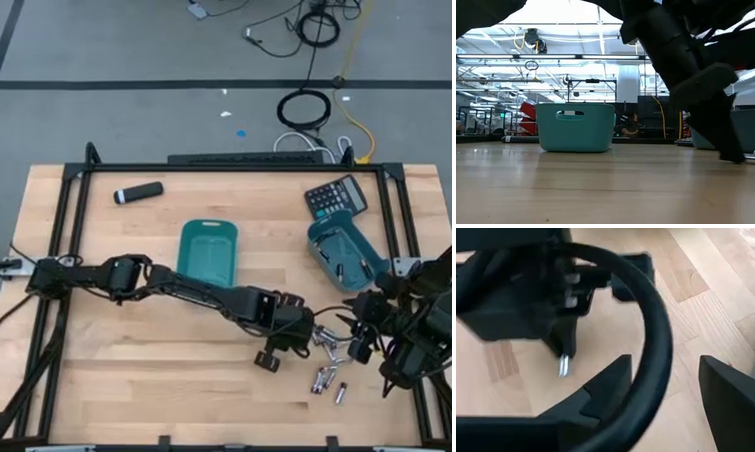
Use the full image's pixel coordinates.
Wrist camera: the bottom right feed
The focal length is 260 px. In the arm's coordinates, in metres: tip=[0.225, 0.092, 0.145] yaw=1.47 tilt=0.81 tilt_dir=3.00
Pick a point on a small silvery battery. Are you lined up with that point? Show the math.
Small silvery battery: pixel (565, 365)
Where the gripper would land, going straight down: (646, 409)
Offset right in the image: about -0.083 m
Offset up in the image: about 0.041 m
Image right, in the arm's axes = (cos(yaw), sin(yaw)) = (cos(1.47), sin(1.47)) = (0.101, 0.995)
Image up, in the arm's axes = (-sin(yaw), cos(yaw)) = (-0.995, 0.101)
Move = offset right * image right + offset up * image up = -0.083 * (0.101, 0.995) + 0.041 * (-0.995, 0.101) = (-0.049, -0.078) m
Goal = tip + move = (0.225, 0.092) + (-0.049, -0.078) = (0.176, 0.014) m
Length of the move = sqrt((-0.049)^2 + (-0.078)^2) = 0.092 m
Lined up (within 0.02 m)? 0.092 >= 0.02, so no
